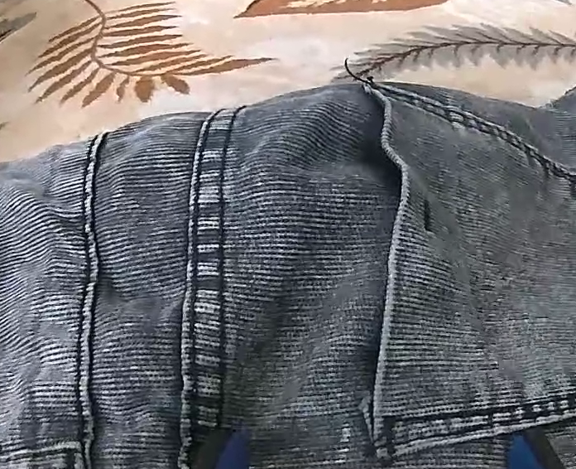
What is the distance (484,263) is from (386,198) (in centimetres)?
3.4

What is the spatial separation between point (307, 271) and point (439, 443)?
5.1cm

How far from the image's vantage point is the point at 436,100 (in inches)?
6.42

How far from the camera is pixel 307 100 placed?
0.15 m

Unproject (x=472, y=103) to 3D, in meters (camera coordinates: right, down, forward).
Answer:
(0.064, -0.048, 0.169)

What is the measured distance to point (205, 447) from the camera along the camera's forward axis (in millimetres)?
96

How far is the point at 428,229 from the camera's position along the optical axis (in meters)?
0.13

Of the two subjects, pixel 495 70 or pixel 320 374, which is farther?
pixel 495 70

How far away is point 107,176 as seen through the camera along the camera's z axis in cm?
14.3

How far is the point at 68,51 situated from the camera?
310mm

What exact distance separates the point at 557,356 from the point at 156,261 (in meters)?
0.11

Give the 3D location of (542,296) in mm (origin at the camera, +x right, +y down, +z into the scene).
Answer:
(72, 16, 131)

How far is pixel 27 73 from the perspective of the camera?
29.5 centimetres

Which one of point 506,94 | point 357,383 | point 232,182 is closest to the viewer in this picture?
point 357,383

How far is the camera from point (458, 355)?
0.11m

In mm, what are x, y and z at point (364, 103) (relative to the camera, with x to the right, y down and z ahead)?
(22, -40, 150)

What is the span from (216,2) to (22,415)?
33.3 centimetres

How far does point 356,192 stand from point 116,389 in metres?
0.08

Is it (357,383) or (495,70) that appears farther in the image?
(495,70)

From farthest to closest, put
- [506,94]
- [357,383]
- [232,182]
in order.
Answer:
1. [506,94]
2. [232,182]
3. [357,383]

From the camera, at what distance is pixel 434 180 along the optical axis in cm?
14.0

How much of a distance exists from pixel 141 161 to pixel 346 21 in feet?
0.78

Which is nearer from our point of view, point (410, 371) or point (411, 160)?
point (410, 371)
